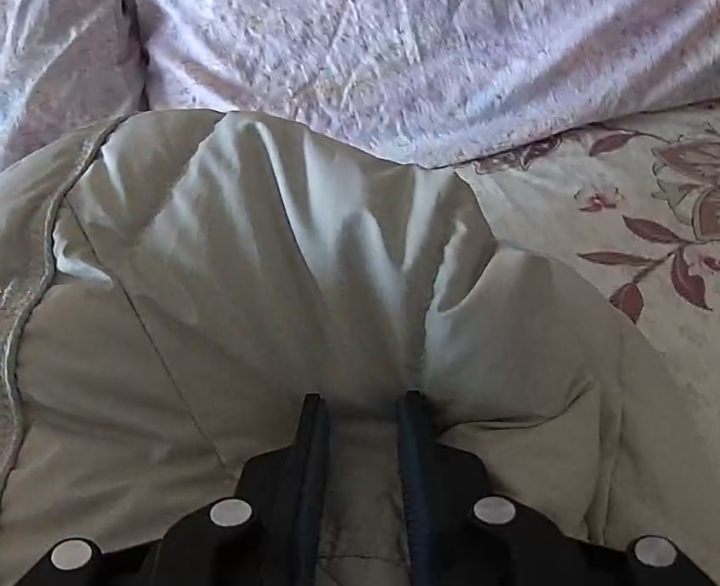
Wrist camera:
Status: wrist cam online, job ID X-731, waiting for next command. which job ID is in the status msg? The job ID is X-731.
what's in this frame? A black two-jaw gripper is over a puffy beige-grey fabric item lying on floral bedding.
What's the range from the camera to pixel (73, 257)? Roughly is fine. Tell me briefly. From the lens, pixel (73, 257) is about 12 cm away.
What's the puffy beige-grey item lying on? It's lying on a cream sheet with a reddish leaf and flower print.
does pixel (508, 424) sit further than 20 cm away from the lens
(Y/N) N
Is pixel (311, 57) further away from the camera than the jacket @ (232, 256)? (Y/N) Y
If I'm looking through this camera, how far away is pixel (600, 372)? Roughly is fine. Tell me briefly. The depth of pixel (600, 372) is 12 cm.
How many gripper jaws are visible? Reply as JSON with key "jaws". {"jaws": 2}
